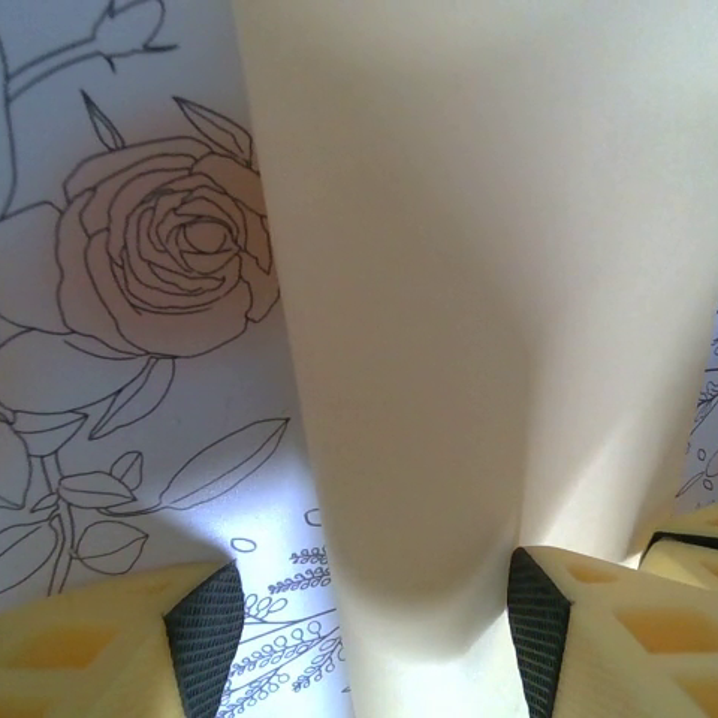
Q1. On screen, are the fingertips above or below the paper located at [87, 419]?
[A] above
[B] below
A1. B

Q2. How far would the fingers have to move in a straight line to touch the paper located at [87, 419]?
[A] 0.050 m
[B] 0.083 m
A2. A

